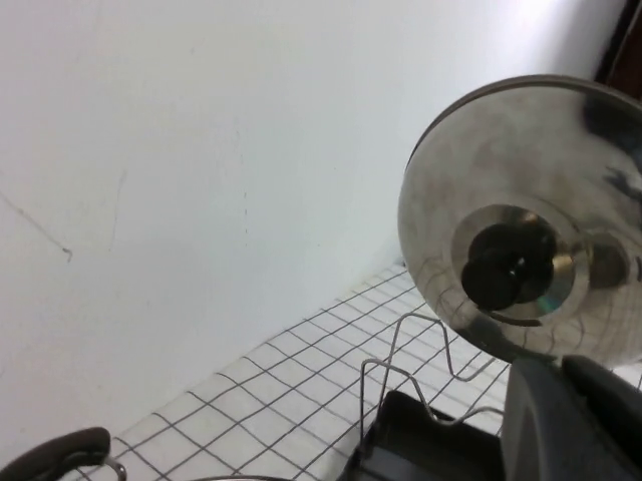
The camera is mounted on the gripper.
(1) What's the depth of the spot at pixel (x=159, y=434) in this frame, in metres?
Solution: About 0.574 metres
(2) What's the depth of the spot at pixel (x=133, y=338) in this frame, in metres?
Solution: About 0.517 metres
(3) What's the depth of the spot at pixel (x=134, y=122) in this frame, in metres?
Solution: About 0.416 metres
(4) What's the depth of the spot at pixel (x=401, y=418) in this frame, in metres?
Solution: About 0.640 metres
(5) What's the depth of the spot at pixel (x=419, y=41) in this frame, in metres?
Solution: About 0.751 metres
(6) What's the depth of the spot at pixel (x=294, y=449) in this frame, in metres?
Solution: About 0.586 metres
